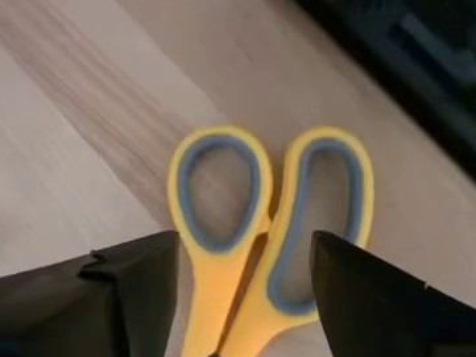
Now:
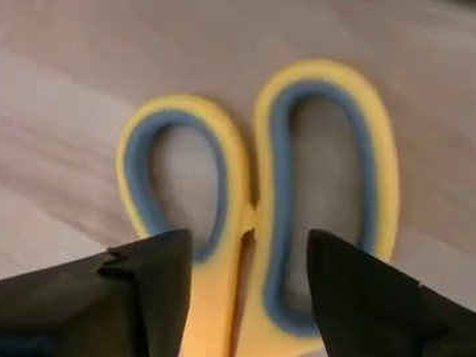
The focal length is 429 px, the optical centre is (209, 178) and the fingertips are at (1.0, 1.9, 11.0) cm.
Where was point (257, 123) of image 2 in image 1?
[289, 162]
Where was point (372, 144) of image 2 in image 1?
[361, 191]
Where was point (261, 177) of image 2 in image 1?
[279, 200]
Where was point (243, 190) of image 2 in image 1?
[266, 204]
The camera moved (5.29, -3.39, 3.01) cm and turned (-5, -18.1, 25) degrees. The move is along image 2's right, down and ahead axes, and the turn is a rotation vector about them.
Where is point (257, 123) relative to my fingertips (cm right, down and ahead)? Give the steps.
In image 1: (289, 162)
Lens distortion: small
Without the rotation = (289, 162) rotated by (5, 18.1, -25) degrees = (415, 53)
Shift in x = 415 - 257 = 158 px
Pixels from centre = 415 - 209 = 206 px
Depth = (focal length × move right - pixels from centre × move ahead) / shift = (429 × 5.29 - 206 × 3.01) / 158 = (2269.41 - 620.06) / 158 = 1649.35 / 158 = 10.4 cm
Right of the camera = (x - centre x) × depth / focal length = (257 - 209) × 10.4 / 429 = 1.2 cm
Down from the camera = (y - centre y) × depth / focal length = (123 - 178) × 10.4 / 429 = -1.3 cm
Offset = (right, down, depth) - fingertips = (1.2, -1.3, 10.4) - (1.0, 1.9, 11.0) = (0.2, -3.2, -0.6) cm
Would closing now pinch that exact spot? no
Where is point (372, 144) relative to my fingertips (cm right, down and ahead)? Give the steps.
In image 1: (361, 191)
Lens distortion: small
Without the rotation = (361, 191) rotated by (5, 18.1, -25) degrees = (517, 42)
Shift in x = 517 - 372 = 145 px
Pixels from centre = 517 - 209 = 308 px
Depth = (focal length × move right - pixels from centre × move ahead) / shift = (429 × 5.29 - 308 × 3.01) / 145 = (2269.41 - 927.08) / 145 = 1342.33 / 145 = 9.3 cm
Right of the camera = (x - centre x) × depth / focal length = (372 - 209) × 9.3 / 429 = 3.5 cm
Down from the camera = (y - centre y) × depth / focal length = (144 - 178) × 9.3 / 429 = -0.7 cm
Offset = (right, down, depth) - fingertips = (3.5, -0.7, 9.3) - (1.0, 1.9, 11.0) = (2.5, -2.6, -1.7) cm
Would closing now pinch that exact spot? no
